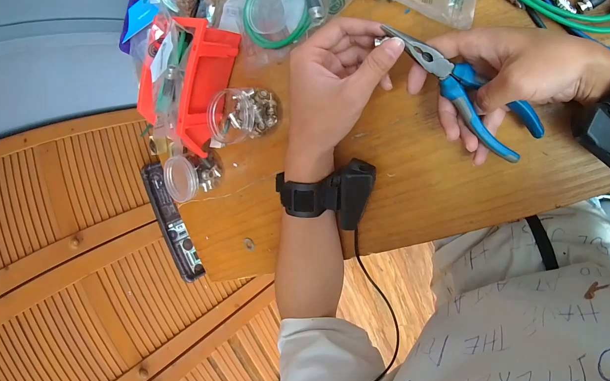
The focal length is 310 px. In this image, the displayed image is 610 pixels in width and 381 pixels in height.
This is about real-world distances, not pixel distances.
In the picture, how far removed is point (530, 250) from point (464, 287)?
0.353ft

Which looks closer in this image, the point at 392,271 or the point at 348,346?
the point at 348,346

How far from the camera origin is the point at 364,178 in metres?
0.277

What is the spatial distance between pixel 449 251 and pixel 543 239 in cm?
14.9

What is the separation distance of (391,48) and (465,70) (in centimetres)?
6.2

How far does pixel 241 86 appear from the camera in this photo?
0.379 meters

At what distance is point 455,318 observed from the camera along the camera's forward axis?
0.309 m

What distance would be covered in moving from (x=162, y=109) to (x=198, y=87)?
5.2 cm

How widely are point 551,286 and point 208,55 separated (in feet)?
1.538

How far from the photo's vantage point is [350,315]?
4.339 feet

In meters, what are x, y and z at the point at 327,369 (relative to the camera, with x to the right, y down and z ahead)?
(0.019, 0.190, 0.284)

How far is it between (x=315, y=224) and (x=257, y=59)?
21.8 cm

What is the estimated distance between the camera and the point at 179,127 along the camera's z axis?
348 mm

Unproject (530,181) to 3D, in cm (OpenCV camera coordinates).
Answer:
(20.8, -1.3, 22.8)

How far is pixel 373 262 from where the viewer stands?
3.922 feet

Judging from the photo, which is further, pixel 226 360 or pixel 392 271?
pixel 392 271

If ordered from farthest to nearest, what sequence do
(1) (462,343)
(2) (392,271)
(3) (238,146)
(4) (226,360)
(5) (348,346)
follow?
(2) (392,271), (4) (226,360), (3) (238,146), (5) (348,346), (1) (462,343)

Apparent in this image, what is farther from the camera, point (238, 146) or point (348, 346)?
point (238, 146)

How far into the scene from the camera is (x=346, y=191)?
28.8cm

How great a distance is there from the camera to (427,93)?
261mm

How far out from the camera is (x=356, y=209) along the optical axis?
30.0 cm

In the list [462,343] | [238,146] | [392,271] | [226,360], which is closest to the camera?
[462,343]

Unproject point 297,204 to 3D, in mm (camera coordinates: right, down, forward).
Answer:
(-7, 14, 288)
